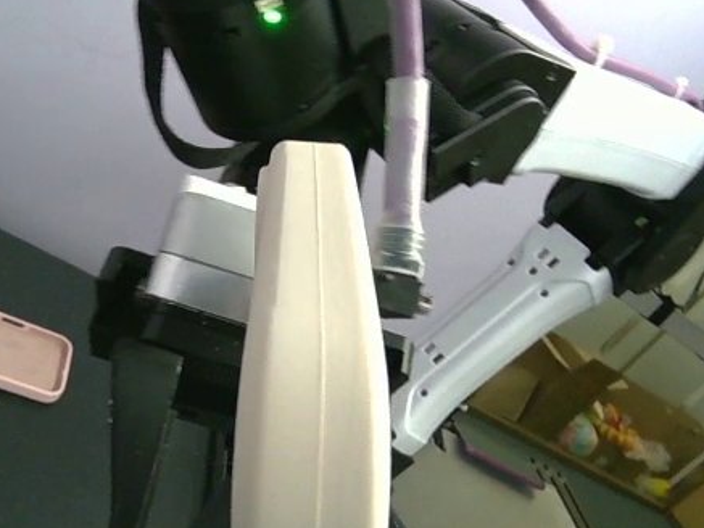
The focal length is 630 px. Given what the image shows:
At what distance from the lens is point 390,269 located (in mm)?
148

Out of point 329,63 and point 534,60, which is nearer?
point 329,63

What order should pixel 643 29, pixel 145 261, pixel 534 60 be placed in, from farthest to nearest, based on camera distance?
pixel 643 29 > pixel 534 60 > pixel 145 261

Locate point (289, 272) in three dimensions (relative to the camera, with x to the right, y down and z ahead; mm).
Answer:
(-7, 1, 66)

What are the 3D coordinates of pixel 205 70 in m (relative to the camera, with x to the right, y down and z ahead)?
(-0.046, -0.060, 0.196)

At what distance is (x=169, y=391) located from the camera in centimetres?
17.2

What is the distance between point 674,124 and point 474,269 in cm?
43.8

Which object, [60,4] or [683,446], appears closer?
[60,4]

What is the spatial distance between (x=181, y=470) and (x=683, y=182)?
429 millimetres

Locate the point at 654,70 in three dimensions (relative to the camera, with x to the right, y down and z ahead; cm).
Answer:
(32.8, -21.1, 72.8)

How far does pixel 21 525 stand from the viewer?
387 mm

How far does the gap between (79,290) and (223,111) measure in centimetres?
48.9

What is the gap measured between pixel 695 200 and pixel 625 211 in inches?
1.66

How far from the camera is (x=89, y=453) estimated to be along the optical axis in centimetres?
46.9

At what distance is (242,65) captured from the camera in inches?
7.61

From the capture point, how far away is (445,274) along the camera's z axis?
0.801 m

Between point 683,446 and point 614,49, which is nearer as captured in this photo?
point 614,49

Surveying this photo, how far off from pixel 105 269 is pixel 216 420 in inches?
2.83

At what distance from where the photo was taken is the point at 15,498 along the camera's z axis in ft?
1.310

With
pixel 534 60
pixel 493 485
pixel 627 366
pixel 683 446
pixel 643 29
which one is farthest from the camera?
pixel 683 446

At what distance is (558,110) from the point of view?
11.73 inches

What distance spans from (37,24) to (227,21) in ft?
1.765

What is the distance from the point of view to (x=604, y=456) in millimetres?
3696
